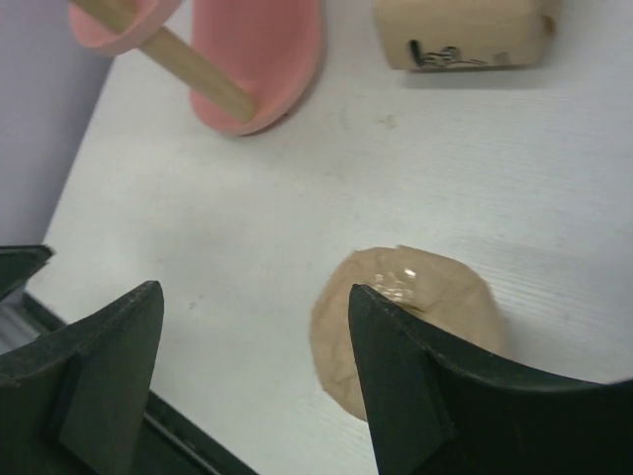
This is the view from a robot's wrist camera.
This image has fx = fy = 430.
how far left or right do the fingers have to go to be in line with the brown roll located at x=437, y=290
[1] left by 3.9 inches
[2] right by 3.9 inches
2

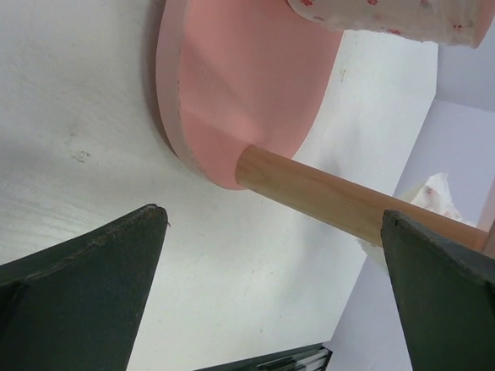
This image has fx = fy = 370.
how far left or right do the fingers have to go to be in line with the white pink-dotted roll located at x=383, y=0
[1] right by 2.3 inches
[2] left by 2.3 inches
1

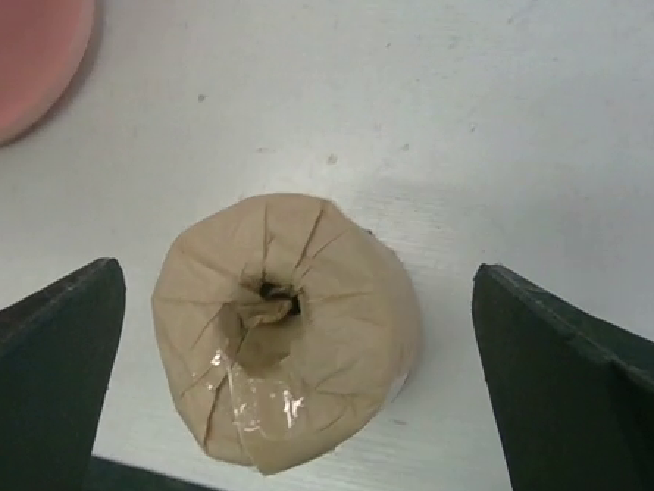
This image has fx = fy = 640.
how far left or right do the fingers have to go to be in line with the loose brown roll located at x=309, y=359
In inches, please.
right by 0.1 inches

